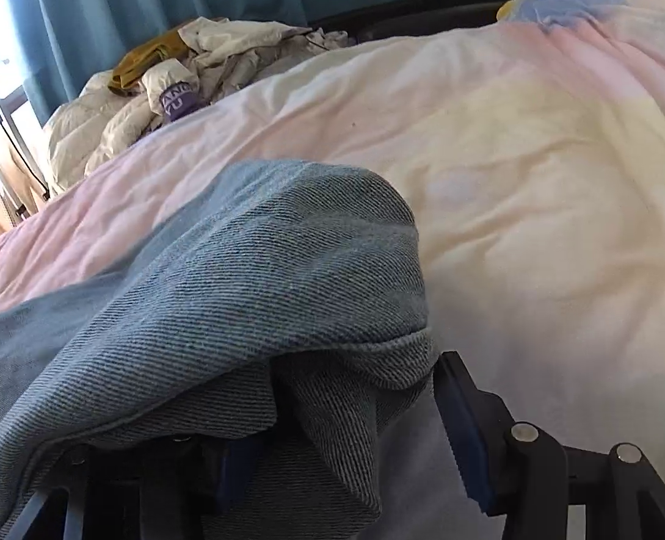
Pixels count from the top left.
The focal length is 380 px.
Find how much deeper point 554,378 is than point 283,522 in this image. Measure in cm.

3.4

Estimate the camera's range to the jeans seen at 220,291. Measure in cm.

8.5

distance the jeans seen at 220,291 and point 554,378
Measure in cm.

13.0

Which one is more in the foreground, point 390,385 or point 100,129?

point 390,385

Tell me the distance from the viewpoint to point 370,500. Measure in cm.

9.1

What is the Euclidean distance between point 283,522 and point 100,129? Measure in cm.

104.7

